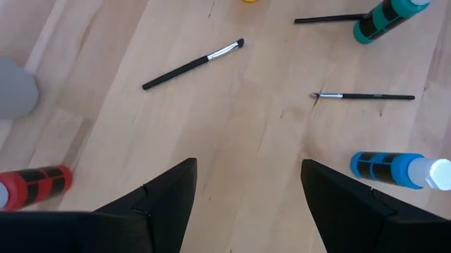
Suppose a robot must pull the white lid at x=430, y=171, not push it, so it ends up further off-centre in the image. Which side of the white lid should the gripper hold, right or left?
right
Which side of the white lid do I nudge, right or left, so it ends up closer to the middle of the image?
right
